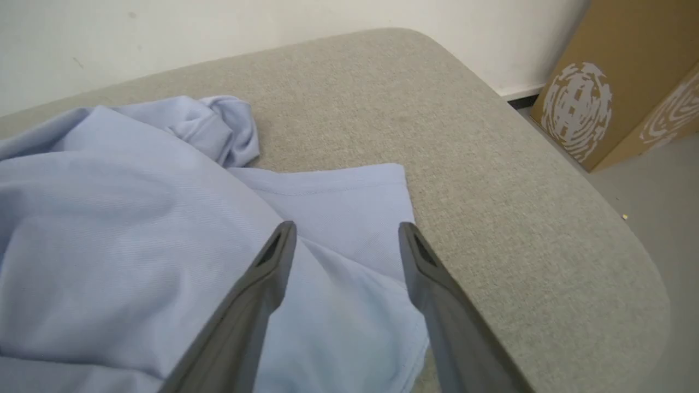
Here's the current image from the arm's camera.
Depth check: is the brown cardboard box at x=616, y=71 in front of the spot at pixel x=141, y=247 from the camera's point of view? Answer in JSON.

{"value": false}

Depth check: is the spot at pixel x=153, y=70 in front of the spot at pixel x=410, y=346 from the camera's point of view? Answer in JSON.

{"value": false}

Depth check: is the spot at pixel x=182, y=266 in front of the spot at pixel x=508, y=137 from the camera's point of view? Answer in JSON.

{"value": true}

